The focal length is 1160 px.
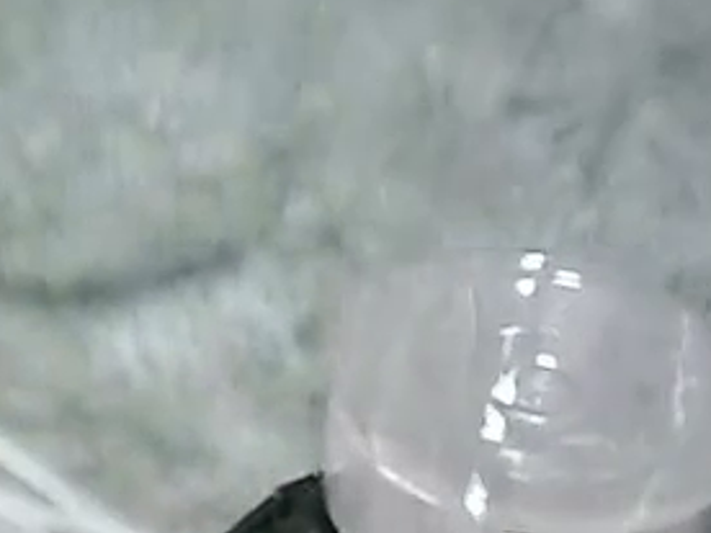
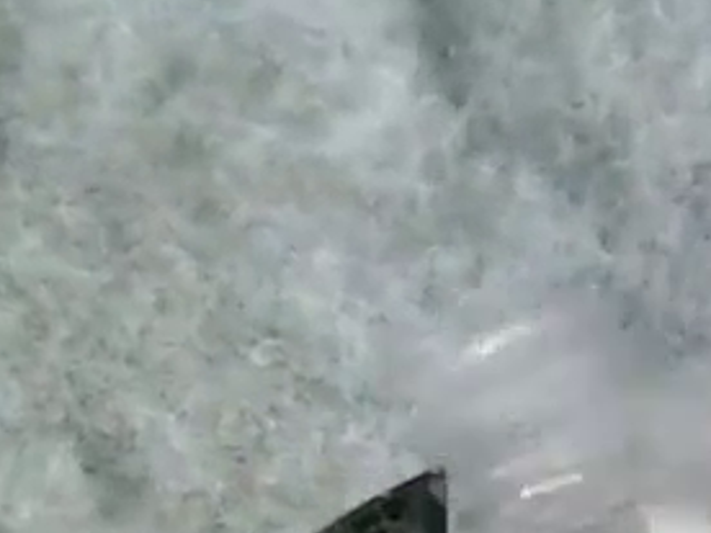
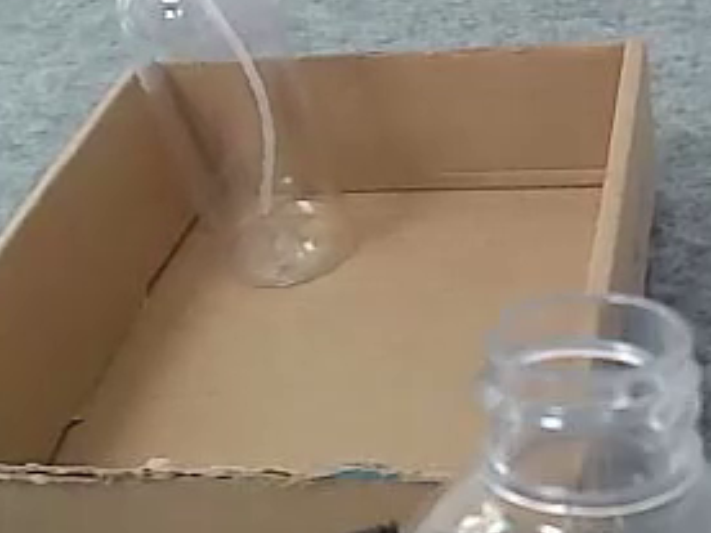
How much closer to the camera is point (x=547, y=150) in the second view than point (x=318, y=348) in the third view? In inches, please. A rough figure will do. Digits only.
8
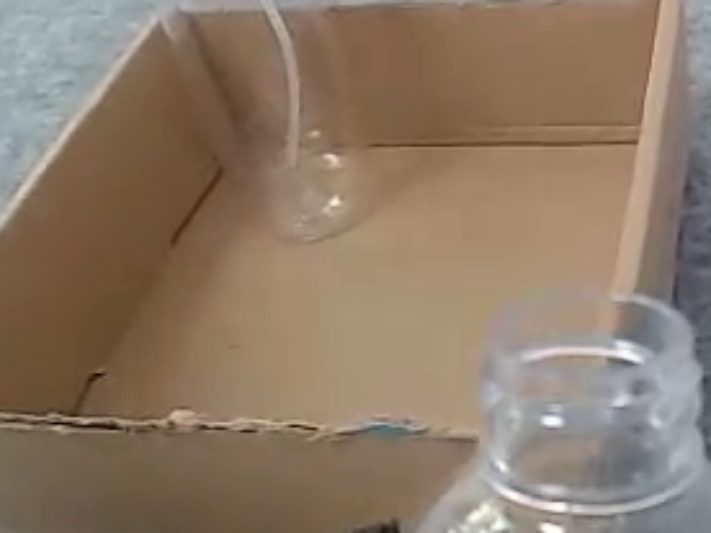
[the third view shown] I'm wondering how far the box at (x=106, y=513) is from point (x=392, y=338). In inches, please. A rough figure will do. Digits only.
4
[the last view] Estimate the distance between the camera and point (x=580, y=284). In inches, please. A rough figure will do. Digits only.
12
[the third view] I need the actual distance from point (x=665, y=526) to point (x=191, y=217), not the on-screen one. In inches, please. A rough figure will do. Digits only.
11
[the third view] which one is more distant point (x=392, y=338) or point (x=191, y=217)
point (x=191, y=217)
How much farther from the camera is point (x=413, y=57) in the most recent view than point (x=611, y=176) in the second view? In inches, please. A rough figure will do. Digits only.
9
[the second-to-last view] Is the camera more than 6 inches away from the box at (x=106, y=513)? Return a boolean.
True
